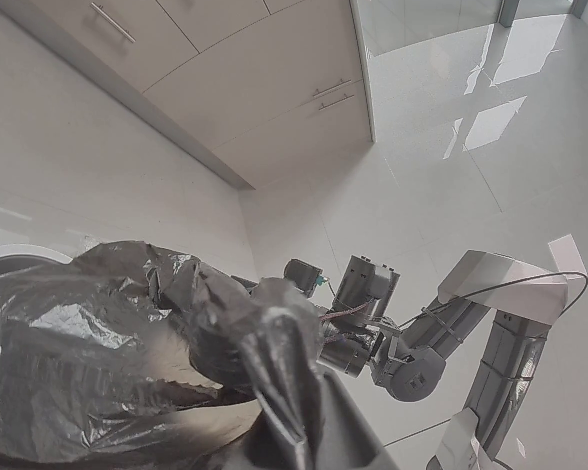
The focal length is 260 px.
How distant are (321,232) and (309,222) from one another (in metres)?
0.082

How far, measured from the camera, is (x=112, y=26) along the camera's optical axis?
1.489 feet

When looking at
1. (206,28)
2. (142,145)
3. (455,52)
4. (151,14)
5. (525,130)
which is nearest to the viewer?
(151,14)

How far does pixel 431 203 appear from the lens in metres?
1.076

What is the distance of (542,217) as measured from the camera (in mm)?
879

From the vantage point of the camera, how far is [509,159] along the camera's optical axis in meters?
0.981

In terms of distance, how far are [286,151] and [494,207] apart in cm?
98.7

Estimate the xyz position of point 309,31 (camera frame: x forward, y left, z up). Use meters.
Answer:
(0.633, -0.039, 0.591)

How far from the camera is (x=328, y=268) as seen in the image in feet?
3.852

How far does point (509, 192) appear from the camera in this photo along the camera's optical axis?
95.6 cm

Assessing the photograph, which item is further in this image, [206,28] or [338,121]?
[338,121]

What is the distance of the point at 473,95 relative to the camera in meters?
1.102

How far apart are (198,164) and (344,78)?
0.720 meters

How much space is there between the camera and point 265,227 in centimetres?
133.0

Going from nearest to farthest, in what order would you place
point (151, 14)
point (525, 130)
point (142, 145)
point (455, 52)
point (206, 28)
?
point (151, 14) < point (206, 28) < point (142, 145) < point (525, 130) < point (455, 52)

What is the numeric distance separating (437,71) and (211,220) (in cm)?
145.3

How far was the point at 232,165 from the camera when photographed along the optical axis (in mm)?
1145

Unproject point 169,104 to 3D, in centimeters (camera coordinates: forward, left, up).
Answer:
(74.3, 40.7, 42.1)

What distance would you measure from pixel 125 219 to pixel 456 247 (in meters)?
1.214

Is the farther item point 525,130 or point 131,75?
point 525,130

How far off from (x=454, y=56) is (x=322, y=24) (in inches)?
44.55

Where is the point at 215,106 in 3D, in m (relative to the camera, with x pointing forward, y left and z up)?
(0.812, 0.271, 0.437)

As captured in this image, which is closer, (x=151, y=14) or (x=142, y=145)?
(x=151, y=14)
